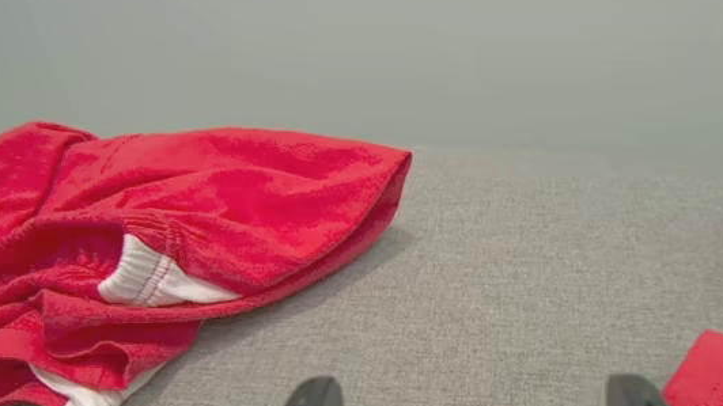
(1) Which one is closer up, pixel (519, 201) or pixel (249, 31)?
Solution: That would be pixel (519, 201).
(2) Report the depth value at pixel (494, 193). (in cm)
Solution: About 36.8 centimetres from the camera.
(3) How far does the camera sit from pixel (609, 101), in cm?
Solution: Estimated at 69.5 centimetres.
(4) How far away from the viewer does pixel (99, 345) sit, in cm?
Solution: 22.7 centimetres or so.
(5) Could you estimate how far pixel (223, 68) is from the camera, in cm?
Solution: Depth: 78.0 centimetres.
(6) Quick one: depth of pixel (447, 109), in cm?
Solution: About 73.9 centimetres from the camera.
